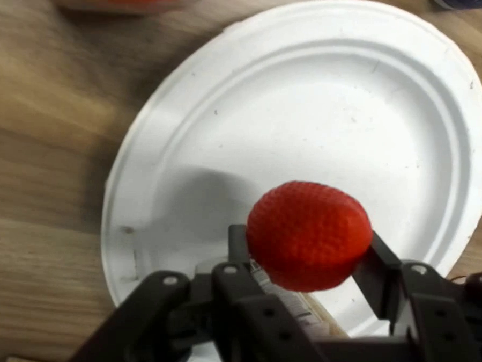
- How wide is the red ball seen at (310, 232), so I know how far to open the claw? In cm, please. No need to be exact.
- approximately 4 centimeters
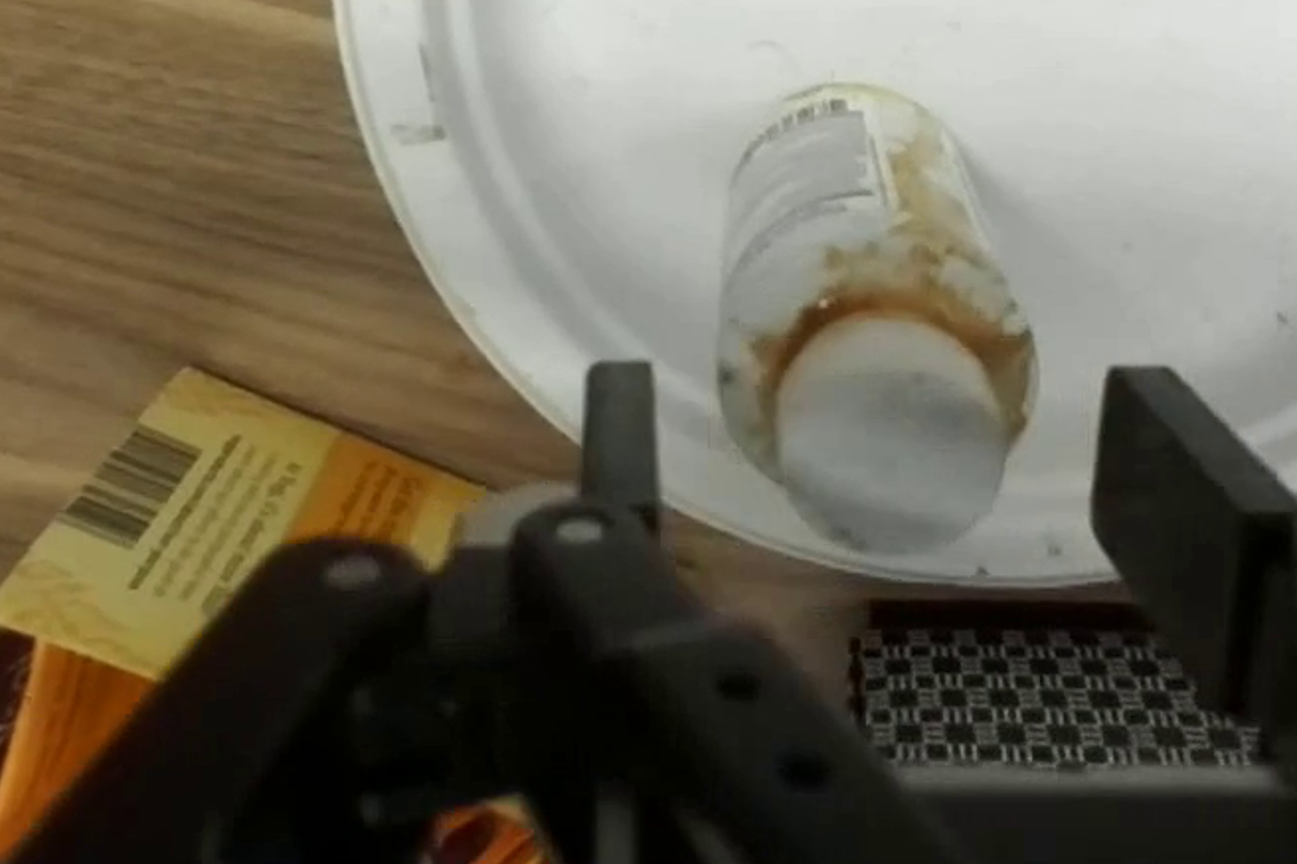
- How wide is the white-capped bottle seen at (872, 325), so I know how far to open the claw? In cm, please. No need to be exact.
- approximately 4 centimeters
